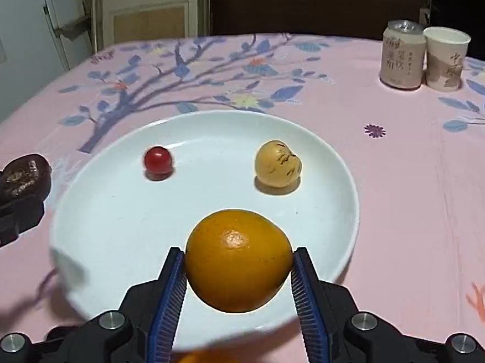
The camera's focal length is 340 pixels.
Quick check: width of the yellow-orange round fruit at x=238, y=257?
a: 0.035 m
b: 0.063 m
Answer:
a
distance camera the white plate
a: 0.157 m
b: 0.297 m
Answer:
b
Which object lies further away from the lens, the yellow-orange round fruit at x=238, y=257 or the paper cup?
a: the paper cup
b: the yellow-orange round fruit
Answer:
a
